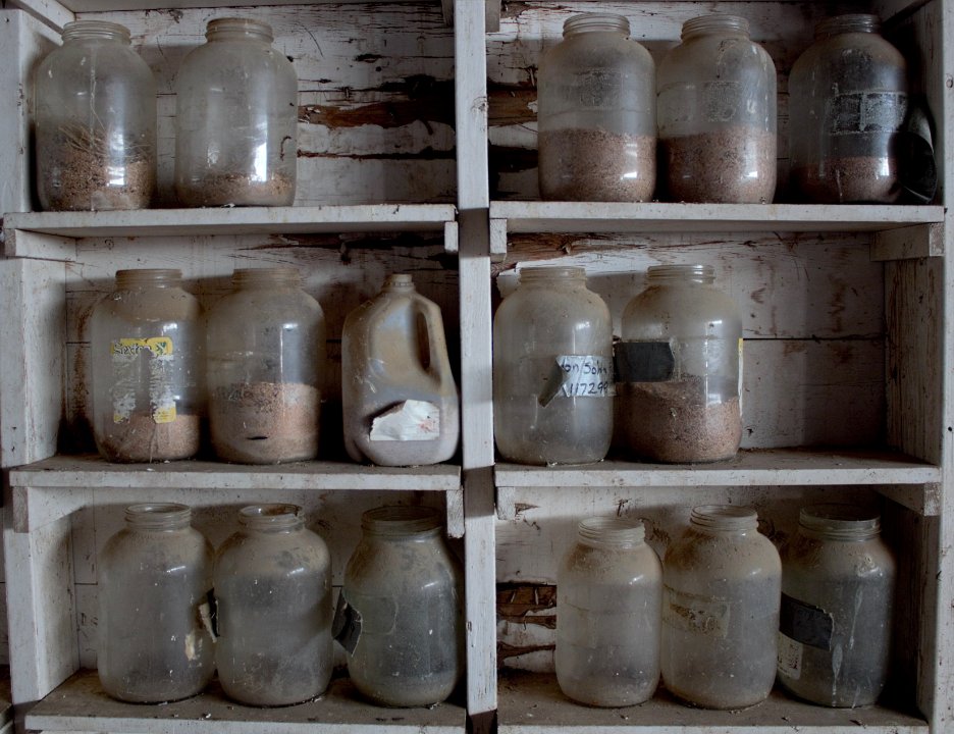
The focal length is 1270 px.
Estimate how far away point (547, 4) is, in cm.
172.4
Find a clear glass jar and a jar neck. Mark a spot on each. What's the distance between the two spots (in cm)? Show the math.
Clear glass jar: pixel (721, 611), depth ≈ 160.3 cm
Jar neck: pixel (158, 516), depth ≈ 163.8 cm
Gap across the image ≈ 73.0 cm
Depth gap = 163.8 − 160.3 = 3.5 cm
Total distance = √(gap across the image² + depth gap²) = √(73.0² + 3.5²) = 73.1 cm
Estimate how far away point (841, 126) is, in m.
1.602
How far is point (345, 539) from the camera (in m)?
1.758
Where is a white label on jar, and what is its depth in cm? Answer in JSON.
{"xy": [696, 613], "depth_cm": 161.5}
